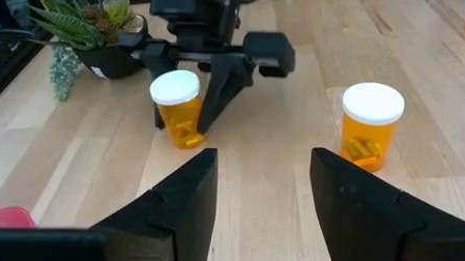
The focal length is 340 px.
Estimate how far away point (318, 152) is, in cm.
10.4
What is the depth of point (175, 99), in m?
0.292
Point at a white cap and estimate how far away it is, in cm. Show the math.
Location: (374, 103)
Edges: (343, 104), (404, 104)
Apparent size = 404 - 343 = 61 px
True size ≈ 4.4 cm
Distance from the camera = focal length · true size / apparent size = 340 · 4.4 / 61 = 24.5 cm
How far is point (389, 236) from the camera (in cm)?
6.1
